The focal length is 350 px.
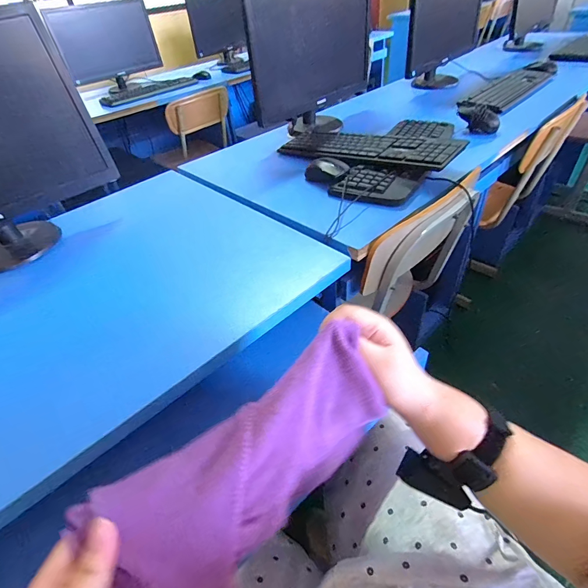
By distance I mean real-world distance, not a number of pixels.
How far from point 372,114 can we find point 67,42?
1368 mm

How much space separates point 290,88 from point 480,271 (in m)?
1.099

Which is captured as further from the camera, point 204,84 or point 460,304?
point 204,84

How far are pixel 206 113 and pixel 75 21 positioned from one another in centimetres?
60.7

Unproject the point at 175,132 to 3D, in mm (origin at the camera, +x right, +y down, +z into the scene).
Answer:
(-537, -733, 1571)

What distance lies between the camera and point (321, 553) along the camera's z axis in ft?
1.544

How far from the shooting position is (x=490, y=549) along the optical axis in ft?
1.317

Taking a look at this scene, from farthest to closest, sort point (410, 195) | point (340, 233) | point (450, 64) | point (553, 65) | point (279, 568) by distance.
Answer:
point (450, 64) → point (553, 65) → point (410, 195) → point (340, 233) → point (279, 568)

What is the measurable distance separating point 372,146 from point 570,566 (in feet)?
2.409

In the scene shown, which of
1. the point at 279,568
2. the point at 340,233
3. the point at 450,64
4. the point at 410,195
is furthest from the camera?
the point at 450,64

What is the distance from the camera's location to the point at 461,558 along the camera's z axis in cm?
38.1

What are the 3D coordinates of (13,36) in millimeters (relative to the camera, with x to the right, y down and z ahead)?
(-431, -396, 533)

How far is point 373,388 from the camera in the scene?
11.67 inches

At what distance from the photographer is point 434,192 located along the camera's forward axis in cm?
66.9

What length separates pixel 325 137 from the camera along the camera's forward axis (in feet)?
2.783

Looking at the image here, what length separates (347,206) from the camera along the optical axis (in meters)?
0.640

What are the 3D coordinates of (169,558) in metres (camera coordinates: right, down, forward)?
(-0.080, 0.170, 0.222)

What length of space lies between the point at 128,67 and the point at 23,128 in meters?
1.408

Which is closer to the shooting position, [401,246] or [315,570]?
[315,570]

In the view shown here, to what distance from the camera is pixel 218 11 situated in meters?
1.716

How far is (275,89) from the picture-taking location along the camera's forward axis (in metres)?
0.837

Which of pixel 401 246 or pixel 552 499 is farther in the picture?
pixel 401 246

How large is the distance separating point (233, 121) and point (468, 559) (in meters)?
1.941
